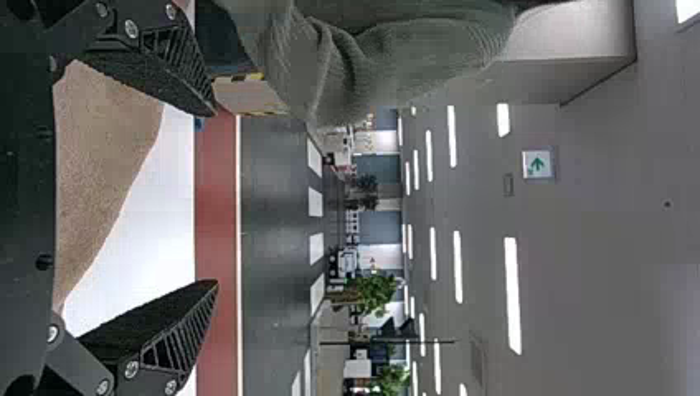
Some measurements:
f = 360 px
Roughly how far is the towel near column 103, row 157 from pixel column 468, row 96 in the actual scene in m?
2.68
Tell me which of pixel column 504, row 301 and the towel near column 103, row 157 is more distant from the lens.
pixel column 504, row 301
Find the depth of pixel column 297, row 292. Answer in m.
5.61
Looking at this photo, what's the depth of pixel column 468, row 96 in m?
2.70
Compare the depth of pixel column 253, row 146 and pixel column 681, row 89. Which is farther?
pixel column 253, row 146
